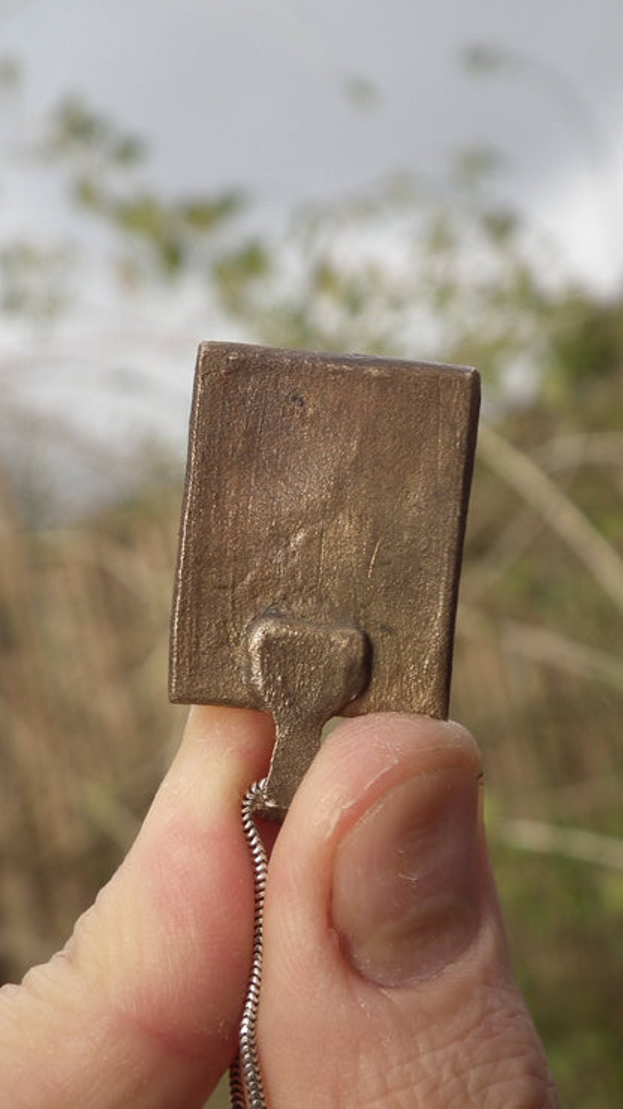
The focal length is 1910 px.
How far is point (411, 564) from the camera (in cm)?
13.8
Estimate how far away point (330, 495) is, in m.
0.137
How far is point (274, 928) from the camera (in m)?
0.132
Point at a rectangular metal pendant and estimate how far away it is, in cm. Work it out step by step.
Pixel: (322, 532)
Endpoints: (282, 811), (345, 357)
Size in pixels = sqrt((345 - 282)**2 + (811 - 357)**2) = 458 px
Real size ~ 3.3 cm
Depth = focal length * real size / size in pixels = 1910 * 3.3 / 458 = 13.8 cm
